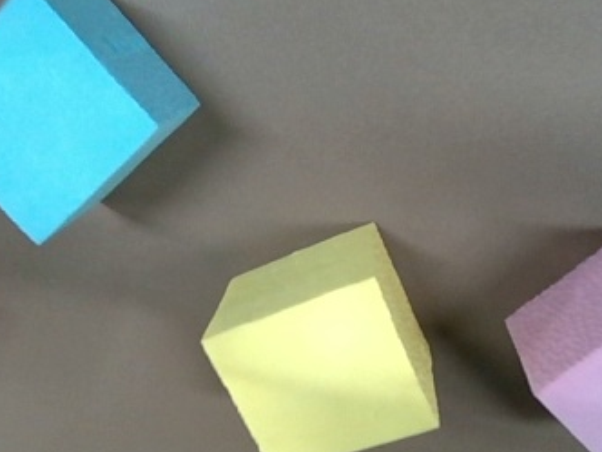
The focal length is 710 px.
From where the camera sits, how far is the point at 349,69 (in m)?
0.27

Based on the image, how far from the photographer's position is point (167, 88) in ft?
0.82

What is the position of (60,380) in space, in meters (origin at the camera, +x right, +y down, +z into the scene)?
(-0.112, 0.072, 0.318)

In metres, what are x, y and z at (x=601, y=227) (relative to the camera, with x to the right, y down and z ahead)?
(0.115, 0.001, 0.274)

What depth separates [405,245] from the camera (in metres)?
0.28

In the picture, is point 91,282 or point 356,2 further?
point 91,282

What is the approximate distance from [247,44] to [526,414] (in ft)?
0.63

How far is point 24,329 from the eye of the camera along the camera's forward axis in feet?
1.02

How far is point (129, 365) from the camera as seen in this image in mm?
312

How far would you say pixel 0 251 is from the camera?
301mm

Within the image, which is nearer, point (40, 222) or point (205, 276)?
point (40, 222)

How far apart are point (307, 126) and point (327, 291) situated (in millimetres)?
74

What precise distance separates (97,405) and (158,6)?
17.9 cm

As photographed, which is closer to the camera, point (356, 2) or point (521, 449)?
point (356, 2)

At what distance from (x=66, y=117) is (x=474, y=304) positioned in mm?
173

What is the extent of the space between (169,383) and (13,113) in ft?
0.47

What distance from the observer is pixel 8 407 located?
0.33 m

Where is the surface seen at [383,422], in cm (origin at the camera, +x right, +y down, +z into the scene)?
(2.8, 6.7, 23.9)

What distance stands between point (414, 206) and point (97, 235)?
5.20 inches

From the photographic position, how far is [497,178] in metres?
0.27

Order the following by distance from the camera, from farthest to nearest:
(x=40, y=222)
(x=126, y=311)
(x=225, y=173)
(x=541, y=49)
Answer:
1. (x=126, y=311)
2. (x=225, y=173)
3. (x=541, y=49)
4. (x=40, y=222)

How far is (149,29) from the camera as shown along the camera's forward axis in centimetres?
26.8

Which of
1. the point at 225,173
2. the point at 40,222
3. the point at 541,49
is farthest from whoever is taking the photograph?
the point at 225,173
